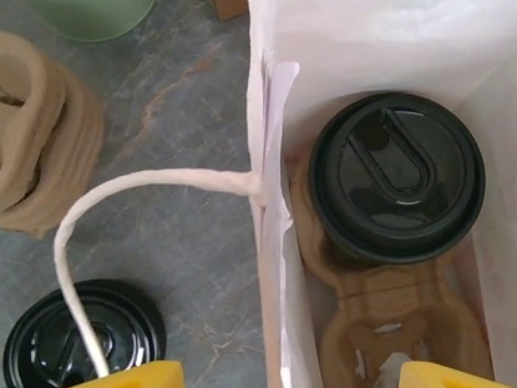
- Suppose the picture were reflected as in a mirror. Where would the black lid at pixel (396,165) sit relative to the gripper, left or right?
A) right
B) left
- B
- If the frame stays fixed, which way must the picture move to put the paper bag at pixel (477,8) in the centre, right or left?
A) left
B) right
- A
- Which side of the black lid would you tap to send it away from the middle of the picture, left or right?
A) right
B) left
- B
